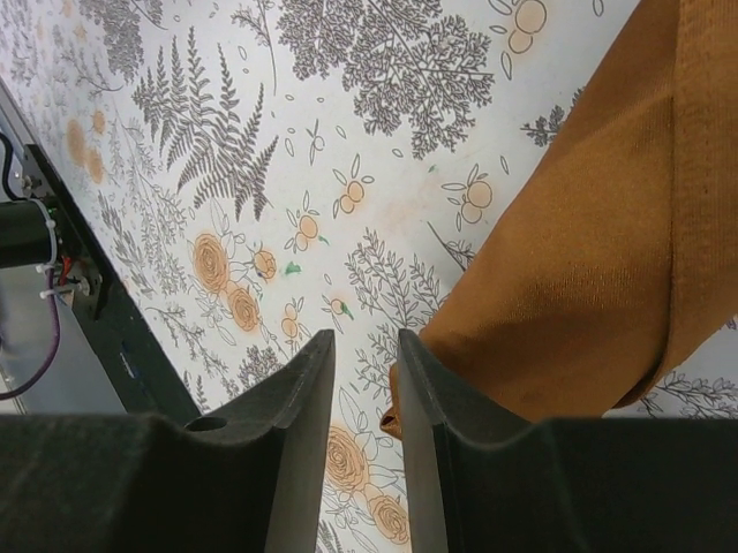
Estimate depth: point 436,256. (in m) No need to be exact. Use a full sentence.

Point 436,256 appears at a camera distance of 0.19 m.

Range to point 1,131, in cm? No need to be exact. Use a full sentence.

In camera coordinates, point 1,131 has a depth of 52 cm.

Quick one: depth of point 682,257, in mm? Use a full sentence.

The distance between the lens and point 682,257 is 102 mm.

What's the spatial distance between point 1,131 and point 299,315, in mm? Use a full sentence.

The straight-line distance between point 1,131 and point 299,315 is 517 mm.

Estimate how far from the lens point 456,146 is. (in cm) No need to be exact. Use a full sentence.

Measured from the camera, point 456,146 is 17 cm away.

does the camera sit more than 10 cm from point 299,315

yes

